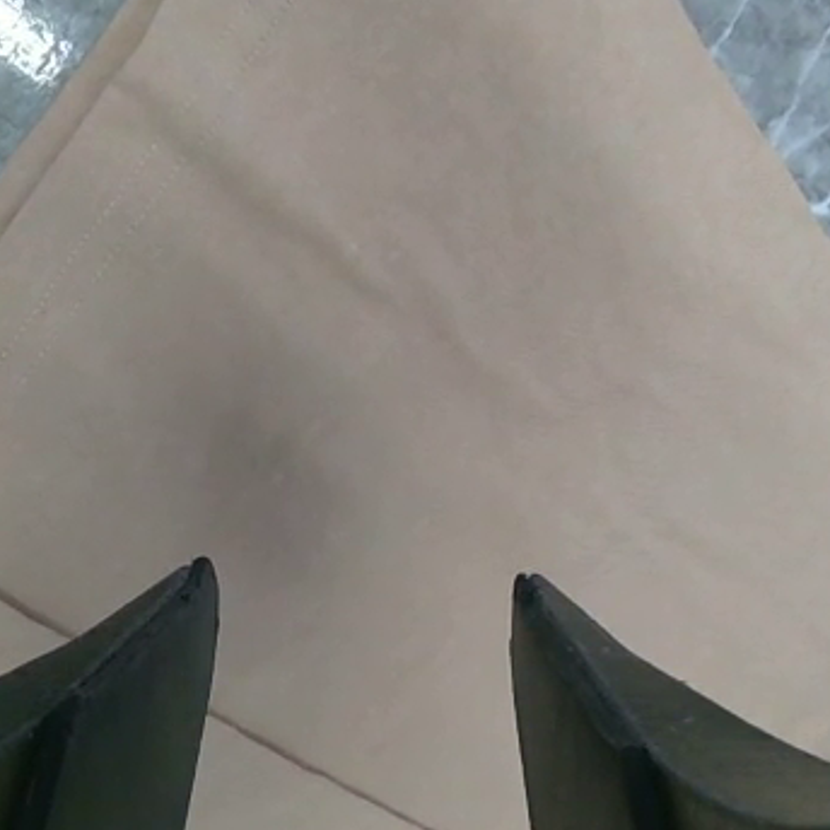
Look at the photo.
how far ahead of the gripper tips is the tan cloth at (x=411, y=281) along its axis Approximately 0.118 metres.
